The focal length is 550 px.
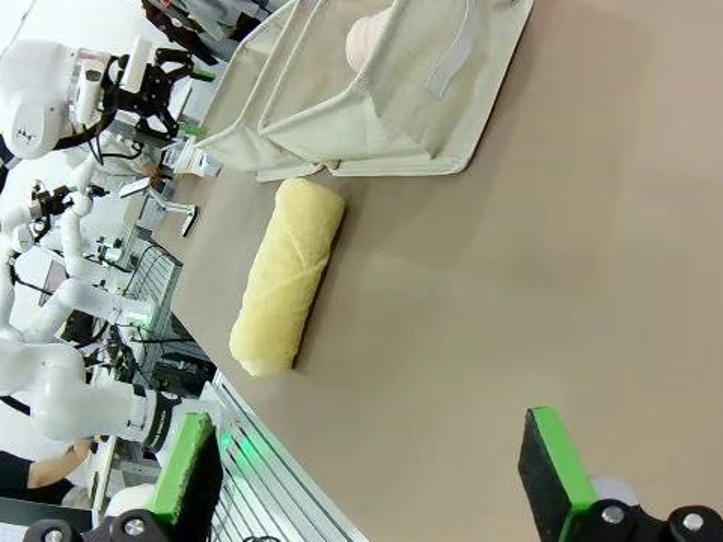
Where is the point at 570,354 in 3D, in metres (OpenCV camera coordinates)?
(0.132, 0.053, 0.326)

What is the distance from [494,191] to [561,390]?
7.18 inches

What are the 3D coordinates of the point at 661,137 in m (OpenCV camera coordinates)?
(0.198, -0.090, 0.317)

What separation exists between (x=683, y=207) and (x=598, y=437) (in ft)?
0.484

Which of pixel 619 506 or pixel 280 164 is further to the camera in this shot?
pixel 280 164

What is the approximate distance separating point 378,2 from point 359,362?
1.401ft

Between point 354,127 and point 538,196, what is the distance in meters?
0.173

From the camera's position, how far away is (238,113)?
935 mm

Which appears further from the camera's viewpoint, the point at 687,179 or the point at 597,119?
the point at 597,119

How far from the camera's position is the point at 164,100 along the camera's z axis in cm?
75.1

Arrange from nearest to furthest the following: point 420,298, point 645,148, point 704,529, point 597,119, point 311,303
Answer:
point 704,529 → point 645,148 → point 597,119 → point 420,298 → point 311,303

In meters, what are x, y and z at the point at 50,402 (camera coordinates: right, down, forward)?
(-0.579, 0.240, 0.883)

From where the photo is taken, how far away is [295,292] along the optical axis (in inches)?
23.36

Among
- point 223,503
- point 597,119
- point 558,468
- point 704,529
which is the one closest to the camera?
point 704,529

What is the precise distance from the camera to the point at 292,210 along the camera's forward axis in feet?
1.978

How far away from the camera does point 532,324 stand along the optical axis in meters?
0.360

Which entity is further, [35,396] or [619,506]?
[35,396]

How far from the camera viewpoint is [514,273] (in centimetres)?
39.1

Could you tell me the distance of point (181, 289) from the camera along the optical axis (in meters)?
1.161

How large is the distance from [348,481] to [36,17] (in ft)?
14.827

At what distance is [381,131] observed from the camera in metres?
0.453

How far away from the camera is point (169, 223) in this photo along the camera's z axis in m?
2.572

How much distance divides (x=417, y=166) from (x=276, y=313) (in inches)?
8.64
